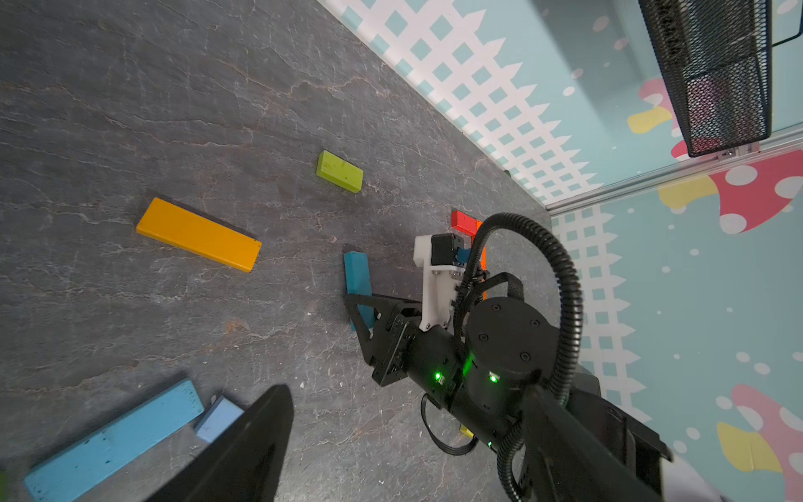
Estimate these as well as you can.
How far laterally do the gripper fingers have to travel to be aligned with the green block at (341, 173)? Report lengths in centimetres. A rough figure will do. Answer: Left: 8 cm.
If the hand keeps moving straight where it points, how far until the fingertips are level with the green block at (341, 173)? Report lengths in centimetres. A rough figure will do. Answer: 31 cm.
